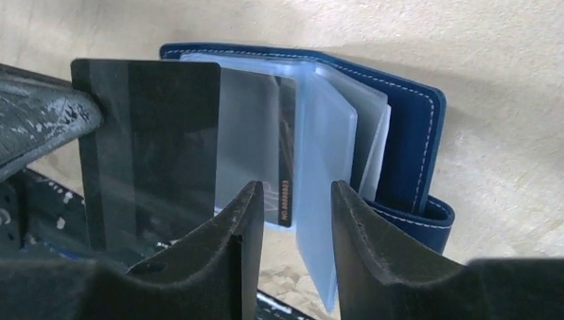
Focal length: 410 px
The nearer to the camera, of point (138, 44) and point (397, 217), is point (397, 217).
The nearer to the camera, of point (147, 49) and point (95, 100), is point (95, 100).
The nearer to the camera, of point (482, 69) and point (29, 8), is point (482, 69).
